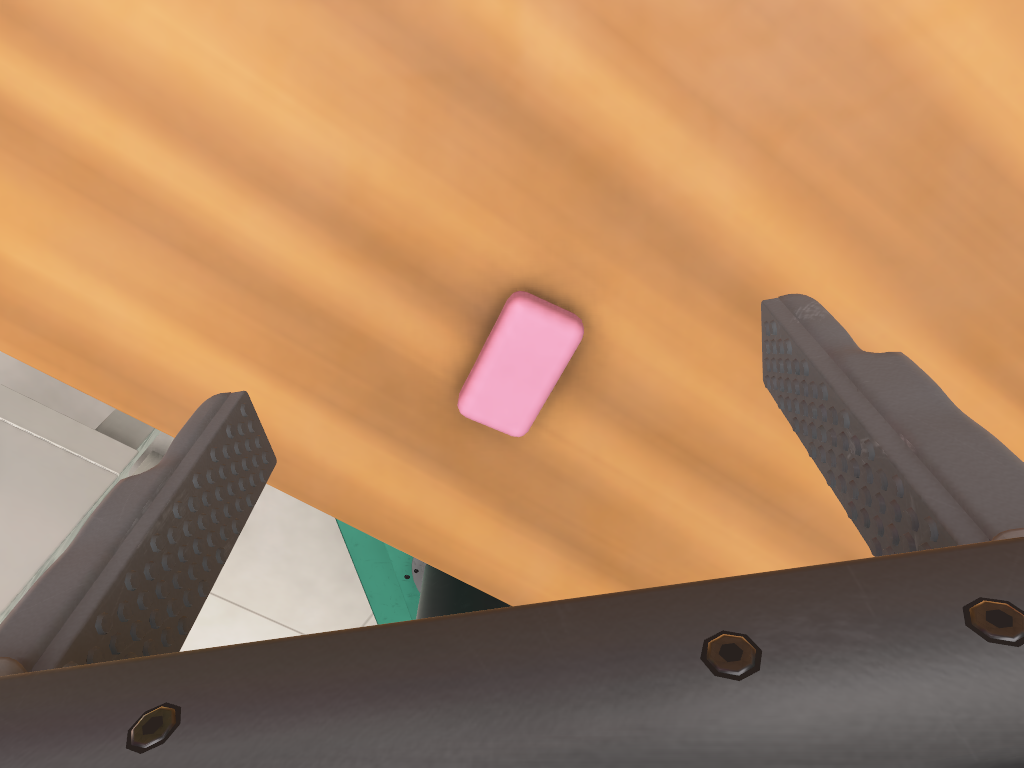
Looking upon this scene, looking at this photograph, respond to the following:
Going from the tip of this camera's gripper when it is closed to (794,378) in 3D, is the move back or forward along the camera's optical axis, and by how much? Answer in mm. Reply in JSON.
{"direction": "back", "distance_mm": 24}

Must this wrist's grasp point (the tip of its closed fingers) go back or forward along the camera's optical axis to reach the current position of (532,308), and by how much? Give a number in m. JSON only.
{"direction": "forward", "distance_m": 0.072}

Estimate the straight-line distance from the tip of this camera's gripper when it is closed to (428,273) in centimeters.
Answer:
9.2

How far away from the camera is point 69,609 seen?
3.85 inches

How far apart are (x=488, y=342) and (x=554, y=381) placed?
26 millimetres

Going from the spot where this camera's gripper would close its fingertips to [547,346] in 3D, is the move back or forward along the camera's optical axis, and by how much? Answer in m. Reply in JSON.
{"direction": "forward", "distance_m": 0.077}

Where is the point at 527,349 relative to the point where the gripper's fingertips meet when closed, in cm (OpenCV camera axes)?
(0.7, -1.2, 7.8)

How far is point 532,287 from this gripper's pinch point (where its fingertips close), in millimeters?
89

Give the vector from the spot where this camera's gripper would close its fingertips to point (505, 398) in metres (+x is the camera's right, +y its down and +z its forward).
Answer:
(0.000, 0.005, 0.087)

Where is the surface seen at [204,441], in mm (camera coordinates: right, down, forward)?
(-60, 11, 135)

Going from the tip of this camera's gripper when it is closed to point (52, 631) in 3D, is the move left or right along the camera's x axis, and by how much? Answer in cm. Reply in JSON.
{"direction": "left", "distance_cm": 6.0}

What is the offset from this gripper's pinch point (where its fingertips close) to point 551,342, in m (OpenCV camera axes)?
(0.015, -0.014, 0.076)

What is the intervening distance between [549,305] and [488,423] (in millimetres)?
47

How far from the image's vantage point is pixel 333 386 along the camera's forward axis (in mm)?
254

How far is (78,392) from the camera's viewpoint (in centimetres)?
114.7

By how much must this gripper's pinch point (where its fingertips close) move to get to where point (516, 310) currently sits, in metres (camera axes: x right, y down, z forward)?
(0.003, -0.024, 0.072)

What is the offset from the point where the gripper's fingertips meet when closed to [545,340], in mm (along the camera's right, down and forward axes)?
(13, -15, 76)

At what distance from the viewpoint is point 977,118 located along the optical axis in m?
0.208

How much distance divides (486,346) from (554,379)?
1.01 inches

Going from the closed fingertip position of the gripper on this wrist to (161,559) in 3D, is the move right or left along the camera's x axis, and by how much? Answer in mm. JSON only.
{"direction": "left", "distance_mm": 56}
